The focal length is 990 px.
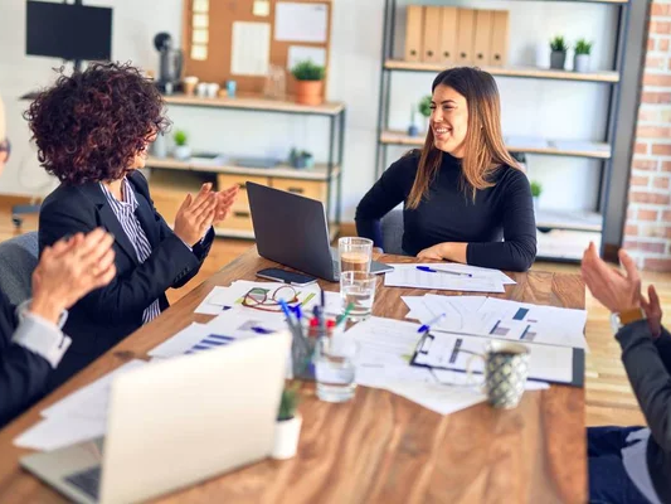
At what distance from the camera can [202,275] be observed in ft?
15.9

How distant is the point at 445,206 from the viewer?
117 inches

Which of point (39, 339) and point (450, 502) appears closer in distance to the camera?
point (450, 502)

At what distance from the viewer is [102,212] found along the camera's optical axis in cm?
229

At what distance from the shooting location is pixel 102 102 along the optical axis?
7.43 ft

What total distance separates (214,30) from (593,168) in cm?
230

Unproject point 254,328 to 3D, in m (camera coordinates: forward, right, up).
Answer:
(1.96, -0.16, -0.15)

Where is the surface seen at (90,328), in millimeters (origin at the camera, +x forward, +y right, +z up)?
(2249, -559, -173)

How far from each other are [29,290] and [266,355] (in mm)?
1113

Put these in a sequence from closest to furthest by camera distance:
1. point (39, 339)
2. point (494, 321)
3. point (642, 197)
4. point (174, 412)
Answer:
point (174, 412), point (39, 339), point (494, 321), point (642, 197)

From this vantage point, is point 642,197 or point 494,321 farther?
point 642,197

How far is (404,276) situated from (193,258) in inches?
20.8

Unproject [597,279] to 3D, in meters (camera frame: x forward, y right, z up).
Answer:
(1.96, 0.52, -0.05)

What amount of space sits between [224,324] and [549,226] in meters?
3.57

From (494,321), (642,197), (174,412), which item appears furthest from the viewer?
(642,197)

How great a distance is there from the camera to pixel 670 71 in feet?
16.9

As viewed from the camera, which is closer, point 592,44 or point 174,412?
point 174,412

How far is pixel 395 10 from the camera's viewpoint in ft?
18.1

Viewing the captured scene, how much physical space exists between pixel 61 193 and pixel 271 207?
506 millimetres

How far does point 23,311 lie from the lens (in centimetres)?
170

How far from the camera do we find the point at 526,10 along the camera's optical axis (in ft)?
17.7

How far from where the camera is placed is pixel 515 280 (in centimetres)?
252

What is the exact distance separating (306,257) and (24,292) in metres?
0.66
